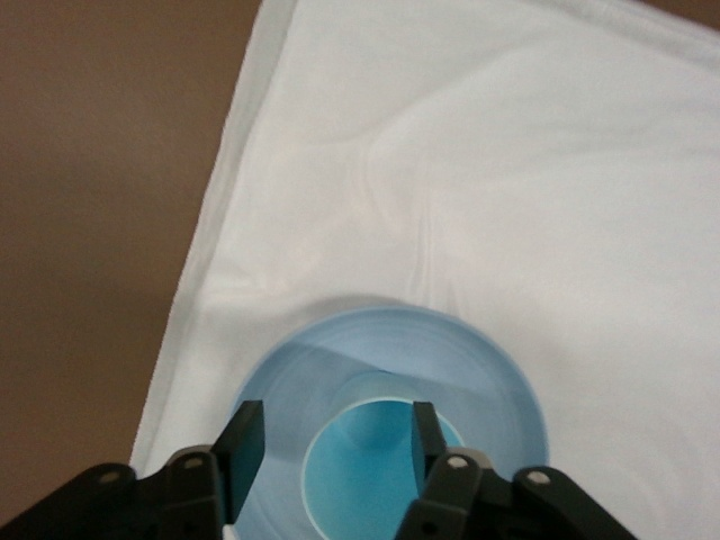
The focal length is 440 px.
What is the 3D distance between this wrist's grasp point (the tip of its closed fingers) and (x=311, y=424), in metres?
0.115

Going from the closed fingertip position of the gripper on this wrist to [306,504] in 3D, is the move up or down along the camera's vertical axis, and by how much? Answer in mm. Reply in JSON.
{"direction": "down", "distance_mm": 36}

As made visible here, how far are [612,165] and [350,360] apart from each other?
0.675 feet

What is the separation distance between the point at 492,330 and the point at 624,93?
0.170 meters

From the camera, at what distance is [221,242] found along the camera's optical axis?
26.5cm

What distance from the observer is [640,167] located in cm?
27.5

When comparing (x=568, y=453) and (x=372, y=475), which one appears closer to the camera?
(x=372, y=475)

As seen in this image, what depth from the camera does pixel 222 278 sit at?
0.267m

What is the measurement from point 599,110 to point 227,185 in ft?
0.769

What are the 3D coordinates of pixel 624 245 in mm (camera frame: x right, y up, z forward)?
(168, 19, 279)

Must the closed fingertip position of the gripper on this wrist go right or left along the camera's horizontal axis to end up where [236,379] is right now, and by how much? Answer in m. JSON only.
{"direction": "left", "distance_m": 0.069}

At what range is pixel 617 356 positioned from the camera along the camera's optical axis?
0.285 meters

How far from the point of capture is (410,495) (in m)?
0.235

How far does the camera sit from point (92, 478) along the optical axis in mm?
105

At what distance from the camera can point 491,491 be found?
0.359 feet

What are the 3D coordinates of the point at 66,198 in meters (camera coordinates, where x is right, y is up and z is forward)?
(-0.177, 0.046, 0.259)

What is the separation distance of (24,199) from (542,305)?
1.064ft

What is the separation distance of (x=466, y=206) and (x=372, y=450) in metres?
0.163

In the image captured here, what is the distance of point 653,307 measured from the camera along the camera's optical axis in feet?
0.929

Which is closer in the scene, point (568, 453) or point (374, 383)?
point (374, 383)

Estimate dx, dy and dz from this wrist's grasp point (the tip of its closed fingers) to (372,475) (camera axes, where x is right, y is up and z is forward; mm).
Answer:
(16, -54, 87)

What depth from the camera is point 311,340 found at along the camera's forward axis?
0.269m

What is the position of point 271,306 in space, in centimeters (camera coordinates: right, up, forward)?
(-5.7, -2.0, 27.0)

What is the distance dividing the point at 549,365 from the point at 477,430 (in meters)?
0.063
